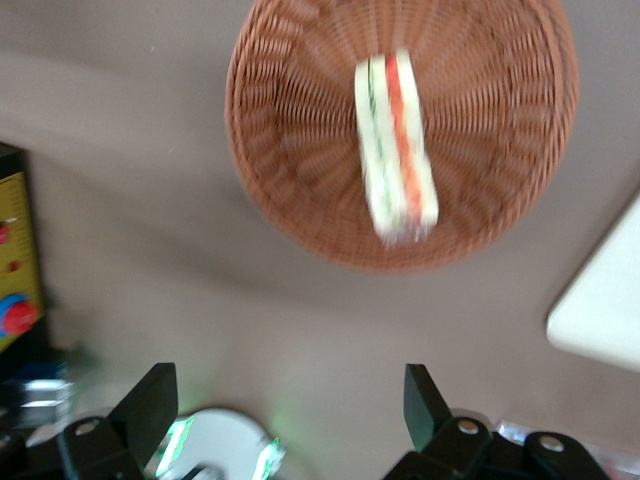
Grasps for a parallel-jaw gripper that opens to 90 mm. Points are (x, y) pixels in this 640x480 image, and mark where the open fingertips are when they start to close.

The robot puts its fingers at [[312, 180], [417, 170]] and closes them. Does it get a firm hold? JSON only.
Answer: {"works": false, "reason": "finger_hits_object"}

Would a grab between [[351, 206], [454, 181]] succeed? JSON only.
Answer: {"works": true}

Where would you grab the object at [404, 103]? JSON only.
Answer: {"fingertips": [[344, 177], [452, 160]]}

